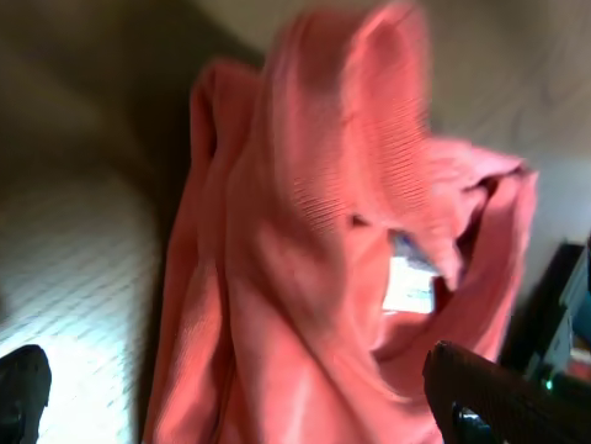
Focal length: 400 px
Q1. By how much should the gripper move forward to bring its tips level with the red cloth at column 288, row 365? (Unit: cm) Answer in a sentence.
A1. The approach-axis offset between the TCP and the red cloth at column 288, row 365 is 1.5 centimetres.

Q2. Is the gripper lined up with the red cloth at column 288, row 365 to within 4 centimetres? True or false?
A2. True.

